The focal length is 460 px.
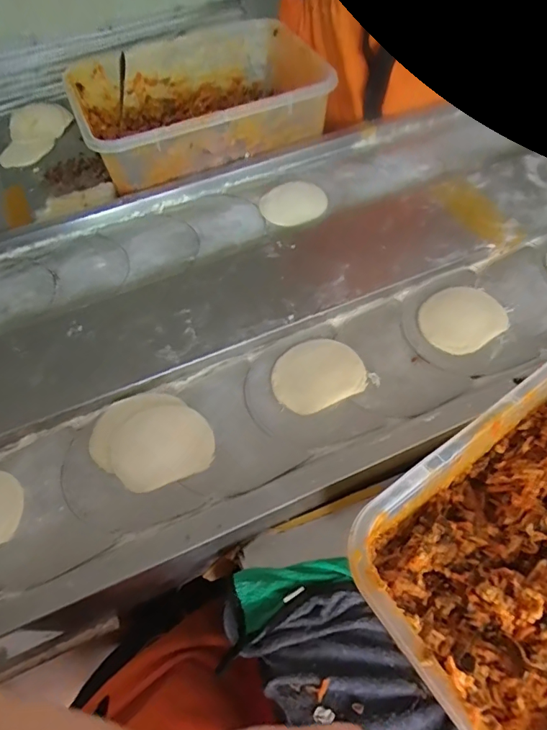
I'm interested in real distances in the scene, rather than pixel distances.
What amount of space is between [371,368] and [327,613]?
0.247 meters

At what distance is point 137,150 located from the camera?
2.082 feet

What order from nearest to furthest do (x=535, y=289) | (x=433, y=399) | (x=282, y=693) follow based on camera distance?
(x=282, y=693) → (x=433, y=399) → (x=535, y=289)

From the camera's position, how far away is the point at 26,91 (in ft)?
3.031

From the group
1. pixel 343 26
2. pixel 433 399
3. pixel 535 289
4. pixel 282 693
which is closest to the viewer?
pixel 282 693

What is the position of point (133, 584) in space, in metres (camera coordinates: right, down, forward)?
(-0.124, 0.195, 0.407)

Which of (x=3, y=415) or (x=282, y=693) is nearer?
(x=282, y=693)

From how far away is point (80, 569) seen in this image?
40.2 centimetres

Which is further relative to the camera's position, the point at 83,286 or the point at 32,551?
the point at 83,286

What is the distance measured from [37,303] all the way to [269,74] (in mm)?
620

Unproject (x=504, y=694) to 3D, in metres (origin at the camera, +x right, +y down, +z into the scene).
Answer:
(0.160, 0.228, 0.317)

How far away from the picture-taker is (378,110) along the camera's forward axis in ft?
2.480

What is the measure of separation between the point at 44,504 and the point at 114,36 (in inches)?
35.47

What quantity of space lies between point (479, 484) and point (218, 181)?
1.803 ft

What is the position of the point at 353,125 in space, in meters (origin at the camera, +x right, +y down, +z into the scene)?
(0.135, -0.404, 0.772)

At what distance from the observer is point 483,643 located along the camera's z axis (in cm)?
33.5

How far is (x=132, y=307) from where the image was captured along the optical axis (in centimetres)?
55.4

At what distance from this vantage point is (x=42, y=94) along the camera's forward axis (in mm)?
903

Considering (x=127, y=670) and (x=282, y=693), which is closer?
(x=282, y=693)

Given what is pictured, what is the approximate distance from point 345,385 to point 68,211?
0.518 metres

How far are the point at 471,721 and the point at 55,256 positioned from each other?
635 mm

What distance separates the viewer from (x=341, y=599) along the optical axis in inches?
15.88

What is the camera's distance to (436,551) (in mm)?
372
